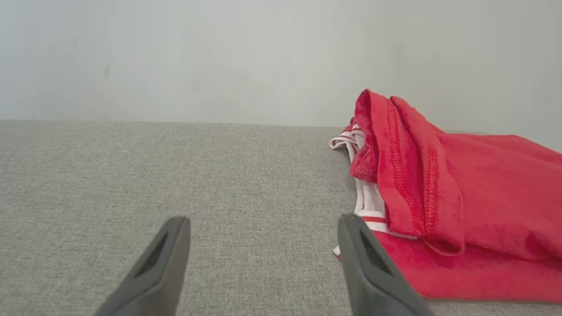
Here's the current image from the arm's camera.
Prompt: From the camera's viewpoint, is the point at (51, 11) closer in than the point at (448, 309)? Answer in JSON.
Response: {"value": false}

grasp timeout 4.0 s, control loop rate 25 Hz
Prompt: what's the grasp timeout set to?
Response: The grasp timeout is 4.0 s.

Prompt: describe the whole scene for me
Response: A red piece of fabric with white and striped edging lies loosely folded on the right side of a grey, textured surface. Behind it is a plain pale wall or panel. Two dark gripper fingers reach in from the bottom edge, and the left side of the surface is empty.

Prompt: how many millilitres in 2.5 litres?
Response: 2500 mL

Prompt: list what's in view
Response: A folded red fabric item with white trim, a grey textured surface, a pale wall or panel behind it, and two dark gripper fingers.

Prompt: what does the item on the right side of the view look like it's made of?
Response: It looks like soft woven or knitted fabric.

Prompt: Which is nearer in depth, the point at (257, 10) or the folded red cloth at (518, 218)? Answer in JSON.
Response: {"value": "folded red cloth at (518, 218)"}

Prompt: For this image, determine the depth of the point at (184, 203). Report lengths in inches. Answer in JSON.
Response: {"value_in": 9}

